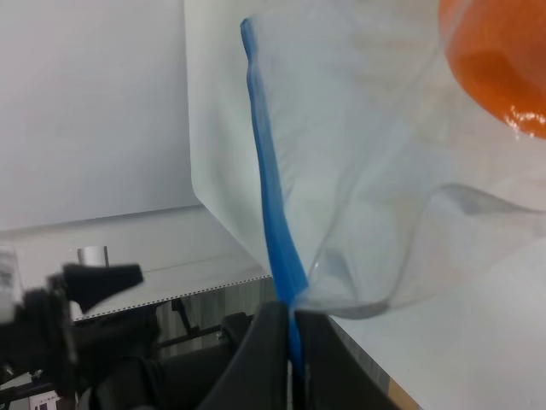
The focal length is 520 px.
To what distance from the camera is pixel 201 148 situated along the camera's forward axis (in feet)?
2.68

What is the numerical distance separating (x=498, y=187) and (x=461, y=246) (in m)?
0.05

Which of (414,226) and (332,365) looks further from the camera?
(414,226)

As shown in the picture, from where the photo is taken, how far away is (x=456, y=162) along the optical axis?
0.998 feet

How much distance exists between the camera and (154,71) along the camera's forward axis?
81.3 cm

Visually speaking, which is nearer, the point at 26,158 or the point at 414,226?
the point at 414,226

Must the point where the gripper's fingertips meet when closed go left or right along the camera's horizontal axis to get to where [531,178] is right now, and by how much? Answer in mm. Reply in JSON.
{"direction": "right", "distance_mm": 124}

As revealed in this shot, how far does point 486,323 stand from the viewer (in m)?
0.30

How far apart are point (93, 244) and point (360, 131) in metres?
0.99

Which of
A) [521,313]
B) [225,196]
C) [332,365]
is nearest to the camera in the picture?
[332,365]

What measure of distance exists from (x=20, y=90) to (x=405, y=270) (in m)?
0.63

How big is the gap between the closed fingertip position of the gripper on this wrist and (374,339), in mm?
317

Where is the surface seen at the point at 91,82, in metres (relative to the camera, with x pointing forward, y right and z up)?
(0.780, -0.280, 0.184)

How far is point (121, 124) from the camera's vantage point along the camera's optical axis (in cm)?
82.7

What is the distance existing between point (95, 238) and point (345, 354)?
1.23 meters

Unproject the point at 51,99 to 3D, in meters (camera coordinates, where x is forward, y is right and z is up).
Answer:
(0.767, -0.334, 0.155)

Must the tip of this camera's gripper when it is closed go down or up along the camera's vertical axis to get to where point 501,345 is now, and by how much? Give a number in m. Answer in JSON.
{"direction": "down", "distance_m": 0.049}

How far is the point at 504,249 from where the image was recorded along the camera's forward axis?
0.28m

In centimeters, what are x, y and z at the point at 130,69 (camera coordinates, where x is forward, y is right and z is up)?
(79.7, -22.7, 20.7)

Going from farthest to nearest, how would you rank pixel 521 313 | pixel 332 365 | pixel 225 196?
1. pixel 225 196
2. pixel 521 313
3. pixel 332 365

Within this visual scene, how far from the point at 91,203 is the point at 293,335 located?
82.5 cm

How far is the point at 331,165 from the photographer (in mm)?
445

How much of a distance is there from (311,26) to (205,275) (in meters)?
1.08

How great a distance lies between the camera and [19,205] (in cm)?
81.6

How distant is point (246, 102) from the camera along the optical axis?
61.4 centimetres

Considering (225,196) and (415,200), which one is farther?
(225,196)

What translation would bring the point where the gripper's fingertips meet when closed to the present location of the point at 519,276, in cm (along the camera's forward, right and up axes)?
(15.6, 12.4, -0.8)
